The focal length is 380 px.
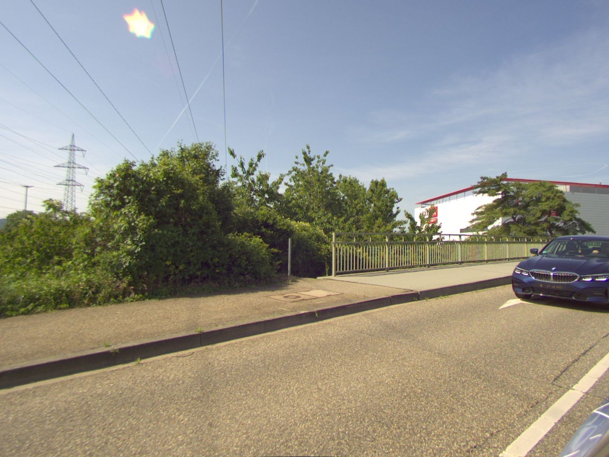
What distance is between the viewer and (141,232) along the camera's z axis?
727 cm

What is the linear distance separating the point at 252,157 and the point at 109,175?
8826 mm

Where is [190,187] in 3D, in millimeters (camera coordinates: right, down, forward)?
(-2576, -889, 8516)

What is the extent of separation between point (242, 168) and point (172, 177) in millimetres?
7315

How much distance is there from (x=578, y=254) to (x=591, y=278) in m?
1.10

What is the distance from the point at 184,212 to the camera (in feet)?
27.0

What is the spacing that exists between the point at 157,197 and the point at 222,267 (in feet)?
6.51

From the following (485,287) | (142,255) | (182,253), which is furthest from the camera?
(485,287)

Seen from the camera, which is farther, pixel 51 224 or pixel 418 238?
pixel 418 238

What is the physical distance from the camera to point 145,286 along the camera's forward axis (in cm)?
716

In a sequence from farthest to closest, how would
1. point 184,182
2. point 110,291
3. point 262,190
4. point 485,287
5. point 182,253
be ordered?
point 262,190 > point 485,287 > point 184,182 > point 182,253 > point 110,291

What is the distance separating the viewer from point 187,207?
8207mm

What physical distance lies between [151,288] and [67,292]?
1.43 metres

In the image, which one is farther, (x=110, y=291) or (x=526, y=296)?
(x=526, y=296)

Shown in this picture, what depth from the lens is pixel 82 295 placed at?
6.52 metres

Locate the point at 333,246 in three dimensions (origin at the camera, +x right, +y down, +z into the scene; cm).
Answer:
(97, 58, 1247)

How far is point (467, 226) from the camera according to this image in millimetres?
46638

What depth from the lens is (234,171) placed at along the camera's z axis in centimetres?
1457

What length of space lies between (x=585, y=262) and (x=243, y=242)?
7.21 m

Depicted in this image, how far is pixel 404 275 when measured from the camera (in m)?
10.6

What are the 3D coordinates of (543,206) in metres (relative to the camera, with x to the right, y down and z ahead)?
(25.31, -2.26, 40.19)

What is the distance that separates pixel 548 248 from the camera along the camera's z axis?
9223 mm

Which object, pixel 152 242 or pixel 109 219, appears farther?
pixel 109 219
